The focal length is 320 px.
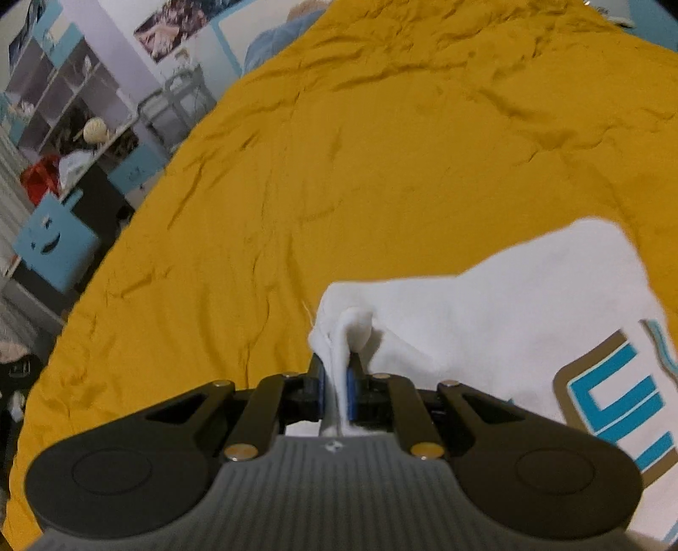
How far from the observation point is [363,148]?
41.6 centimetres

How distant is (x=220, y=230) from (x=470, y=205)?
333mm

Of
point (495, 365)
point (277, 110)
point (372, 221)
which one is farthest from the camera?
point (277, 110)

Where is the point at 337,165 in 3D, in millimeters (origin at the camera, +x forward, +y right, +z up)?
(411, -1, 163)

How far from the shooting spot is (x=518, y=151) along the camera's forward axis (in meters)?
0.286

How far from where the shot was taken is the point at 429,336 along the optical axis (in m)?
0.166

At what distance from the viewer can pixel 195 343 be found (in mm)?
305

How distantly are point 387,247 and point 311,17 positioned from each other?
1301 millimetres

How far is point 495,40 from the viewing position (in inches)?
21.03

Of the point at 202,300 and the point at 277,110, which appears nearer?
the point at 202,300

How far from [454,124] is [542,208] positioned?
0.201 metres

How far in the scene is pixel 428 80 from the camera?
20.26 inches

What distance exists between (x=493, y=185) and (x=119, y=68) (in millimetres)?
2249

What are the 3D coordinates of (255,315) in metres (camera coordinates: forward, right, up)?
(0.294, -0.078, -0.028)

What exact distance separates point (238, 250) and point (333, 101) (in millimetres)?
458

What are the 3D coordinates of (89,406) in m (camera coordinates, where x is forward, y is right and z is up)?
(0.314, -0.345, -0.168)

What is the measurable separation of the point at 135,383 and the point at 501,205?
0.435 meters

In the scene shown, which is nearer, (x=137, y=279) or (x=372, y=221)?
(x=372, y=221)

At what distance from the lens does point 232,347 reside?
28.1 cm

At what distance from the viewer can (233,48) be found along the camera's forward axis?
53.93 inches

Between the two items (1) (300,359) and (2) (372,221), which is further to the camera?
(2) (372,221)

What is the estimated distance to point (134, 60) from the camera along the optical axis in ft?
4.499

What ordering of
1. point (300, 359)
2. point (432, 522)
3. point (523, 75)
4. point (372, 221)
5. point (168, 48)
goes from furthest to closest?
point (168, 48)
point (523, 75)
point (372, 221)
point (300, 359)
point (432, 522)
